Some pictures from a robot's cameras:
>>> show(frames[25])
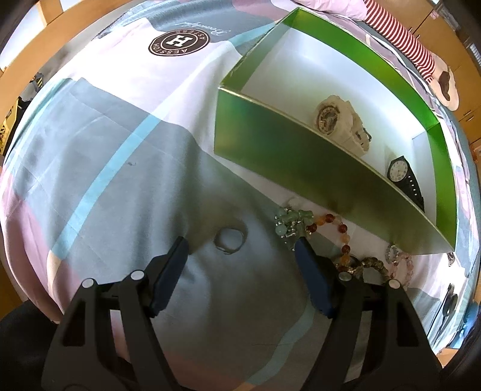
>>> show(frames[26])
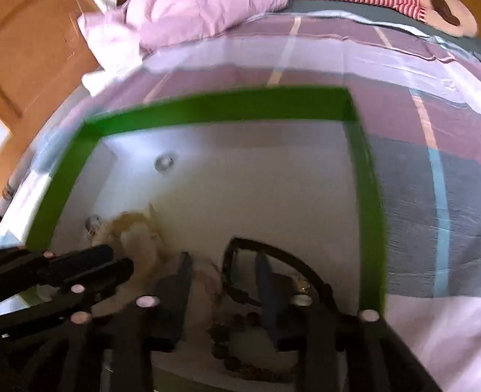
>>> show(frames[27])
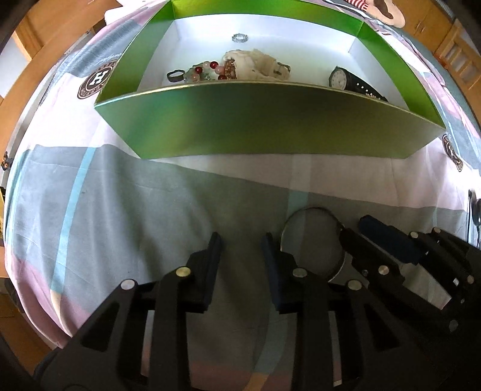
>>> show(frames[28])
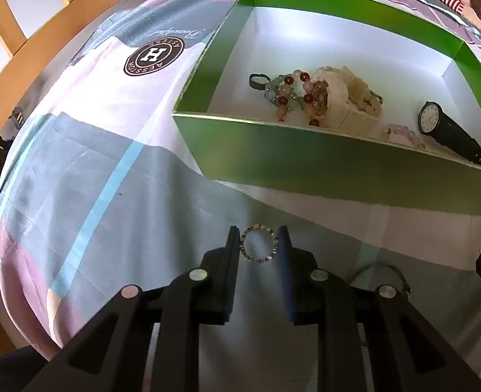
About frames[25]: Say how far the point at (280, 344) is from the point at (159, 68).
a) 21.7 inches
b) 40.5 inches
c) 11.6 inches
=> c
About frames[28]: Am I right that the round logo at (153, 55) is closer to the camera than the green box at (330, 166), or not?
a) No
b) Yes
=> a
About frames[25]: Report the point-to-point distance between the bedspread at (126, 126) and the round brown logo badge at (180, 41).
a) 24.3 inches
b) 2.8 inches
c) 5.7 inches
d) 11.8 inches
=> c
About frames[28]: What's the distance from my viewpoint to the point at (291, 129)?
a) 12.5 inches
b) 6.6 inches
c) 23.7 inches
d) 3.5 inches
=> d
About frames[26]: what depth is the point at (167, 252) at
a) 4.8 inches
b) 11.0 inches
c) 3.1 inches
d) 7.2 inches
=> d
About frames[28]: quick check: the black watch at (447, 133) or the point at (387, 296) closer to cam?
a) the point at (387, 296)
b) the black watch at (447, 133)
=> a
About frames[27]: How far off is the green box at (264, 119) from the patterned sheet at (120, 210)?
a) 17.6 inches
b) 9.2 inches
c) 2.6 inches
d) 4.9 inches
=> d
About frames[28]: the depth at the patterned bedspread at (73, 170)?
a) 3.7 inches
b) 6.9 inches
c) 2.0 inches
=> b
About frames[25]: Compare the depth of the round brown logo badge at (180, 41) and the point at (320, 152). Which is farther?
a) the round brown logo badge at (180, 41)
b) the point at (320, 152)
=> a
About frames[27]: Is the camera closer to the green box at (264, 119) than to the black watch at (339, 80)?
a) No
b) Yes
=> b
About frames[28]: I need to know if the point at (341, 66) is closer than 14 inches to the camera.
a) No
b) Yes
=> b
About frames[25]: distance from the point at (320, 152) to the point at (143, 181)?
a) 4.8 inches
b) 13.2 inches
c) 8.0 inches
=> a
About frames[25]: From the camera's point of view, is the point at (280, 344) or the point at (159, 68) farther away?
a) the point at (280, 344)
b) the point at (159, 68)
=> b
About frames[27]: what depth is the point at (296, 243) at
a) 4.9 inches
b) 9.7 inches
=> a
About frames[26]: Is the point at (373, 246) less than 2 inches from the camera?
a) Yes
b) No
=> b
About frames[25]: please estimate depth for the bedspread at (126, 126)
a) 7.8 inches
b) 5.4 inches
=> b
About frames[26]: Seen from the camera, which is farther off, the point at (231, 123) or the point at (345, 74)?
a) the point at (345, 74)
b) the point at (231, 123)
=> a
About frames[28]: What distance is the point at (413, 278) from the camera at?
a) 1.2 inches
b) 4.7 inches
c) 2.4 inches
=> b
